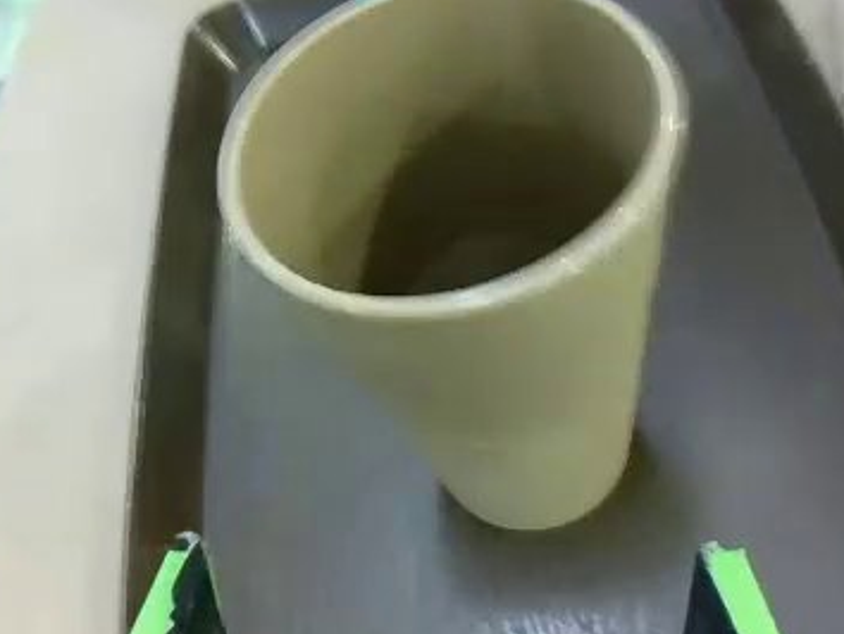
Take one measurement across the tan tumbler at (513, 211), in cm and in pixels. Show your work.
Real size ≈ 8.3 cm
Edge pixels: (343, 361), (675, 70)
Size in the image = √((675 − 343)² + (361 − 70)²) = 441 px
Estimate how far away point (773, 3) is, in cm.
34.0
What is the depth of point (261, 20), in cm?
43.2
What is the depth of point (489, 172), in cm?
22.8
